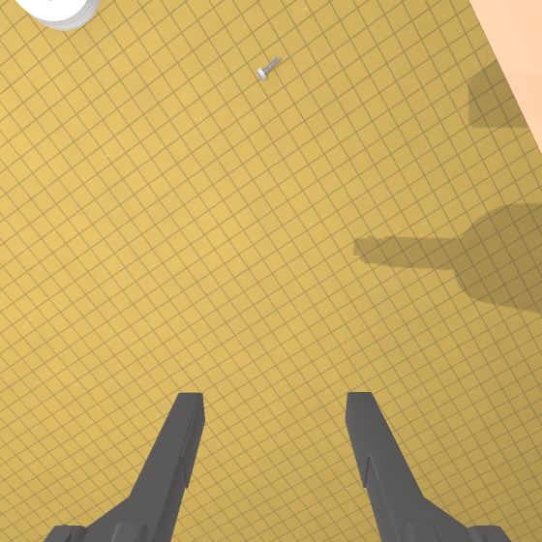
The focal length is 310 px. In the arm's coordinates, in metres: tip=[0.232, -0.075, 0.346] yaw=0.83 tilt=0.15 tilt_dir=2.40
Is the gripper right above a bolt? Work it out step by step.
Bolt: at (266, 69)
Going straight down, the gripper lands at: (274, 269)
Error right in the picture ≈ -0.006 m
Error up in the picture ≈ 0.223 m
Picture right, in the arm's axes = (cos(yaw), sin(yaw)) = (cos(0.83), sin(0.83)) = (0.675, 0.738)
Picture up, in the arm's axes = (-sin(yaw), cos(yaw)) = (-0.738, 0.675)
Move = error right * picture right + error up * picture up = -0.006 * (0.675, 0.738) + 0.223 * (-0.738, 0.675) = (-0.169, 0.146) m
New position = tip + move = (0.232, -0.075) + (-0.169, 0.146) = (0.063, 0.071) m
Length of the move = sqrt((-0.169)^2 + 0.146^2) = 0.223 m
Lined up (within 0.02 m)? 0.223 >= 0.02, so no
